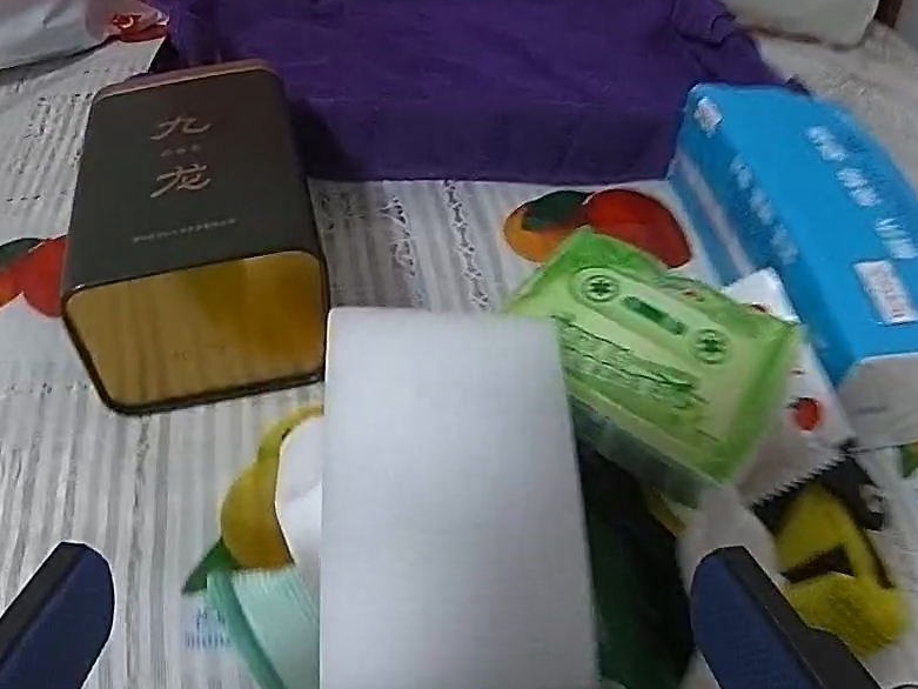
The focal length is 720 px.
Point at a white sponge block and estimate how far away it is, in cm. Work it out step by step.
Location: (456, 559)
Opposite edges: (323, 509), (581, 509)
Span in the image = 581 - 323 = 258 px
Real span: about 4.8 cm
Depth = focal length * real span / span in the image = 720 * 4.8 / 258 = 13.4 cm
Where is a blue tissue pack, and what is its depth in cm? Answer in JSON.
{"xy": [782, 181], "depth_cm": 23.7}
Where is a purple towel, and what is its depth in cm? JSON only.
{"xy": [423, 65], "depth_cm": 37.9}
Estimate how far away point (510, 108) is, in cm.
29.7
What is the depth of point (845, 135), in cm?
25.7
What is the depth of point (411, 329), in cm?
15.0
